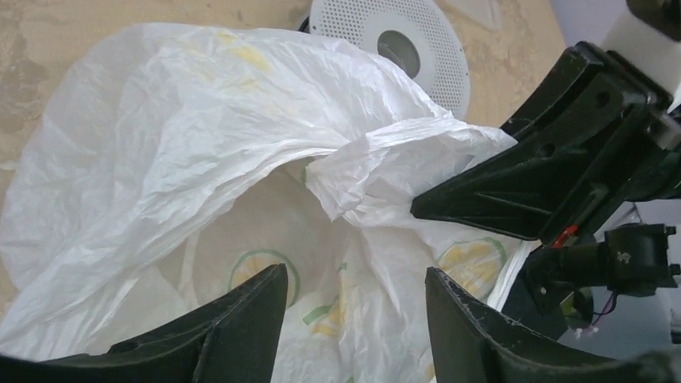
Prompt: If the gripper moves right, does it get farther from the plastic bag at pixel <234, 152>? Yes or no?
Response: Yes.

Prompt: Horizontally in the image, is the plastic bag at pixel <234, 152> on the left or the right of the white perforated disc at pixel <357, 21>?
Response: Left.

Prompt: Which way, up or down in the image, would the white perforated disc at pixel <357, 21> have to slide to end up at the plastic bag at pixel <234, 152>?
Response: Down.

Prompt: From the camera's viewpoint, does the plastic bag at pixel <234, 152> sit closer or farther than the white perforated disc at pixel <357, 21>?
Response: Closer.

